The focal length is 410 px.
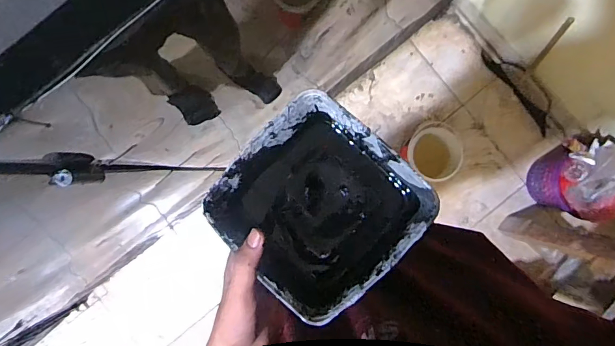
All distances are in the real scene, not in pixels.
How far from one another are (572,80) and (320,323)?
1.408 m

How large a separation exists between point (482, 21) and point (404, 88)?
14.16 inches

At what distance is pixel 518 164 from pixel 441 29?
0.609 metres

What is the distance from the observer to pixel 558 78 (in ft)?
4.619

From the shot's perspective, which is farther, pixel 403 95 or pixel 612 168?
pixel 403 95

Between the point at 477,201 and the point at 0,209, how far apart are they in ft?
5.004

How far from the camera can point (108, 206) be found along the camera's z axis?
4.875 ft

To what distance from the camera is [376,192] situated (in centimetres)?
41.0

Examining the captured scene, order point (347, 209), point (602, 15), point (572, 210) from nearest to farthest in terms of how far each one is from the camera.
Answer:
point (347, 209)
point (602, 15)
point (572, 210)

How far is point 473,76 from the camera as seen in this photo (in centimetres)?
159.7

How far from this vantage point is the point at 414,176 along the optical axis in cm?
34.4

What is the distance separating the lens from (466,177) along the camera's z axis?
5.150 feet

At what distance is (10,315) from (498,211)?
164.8 cm

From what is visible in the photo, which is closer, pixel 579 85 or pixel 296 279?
pixel 296 279

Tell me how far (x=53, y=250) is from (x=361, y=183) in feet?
3.968

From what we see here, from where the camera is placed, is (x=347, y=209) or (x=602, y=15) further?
(x=602, y=15)

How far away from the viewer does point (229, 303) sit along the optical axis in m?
0.364

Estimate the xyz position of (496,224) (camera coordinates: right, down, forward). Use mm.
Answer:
(738, 200, 1614)

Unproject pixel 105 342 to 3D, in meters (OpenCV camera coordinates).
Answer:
(-0.807, 0.677, 1.646)

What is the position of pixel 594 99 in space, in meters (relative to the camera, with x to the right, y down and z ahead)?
(0.931, -0.238, 1.338)

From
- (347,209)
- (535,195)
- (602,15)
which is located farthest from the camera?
(535,195)

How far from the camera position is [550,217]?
150.4 centimetres

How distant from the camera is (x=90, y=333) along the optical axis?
5.350ft
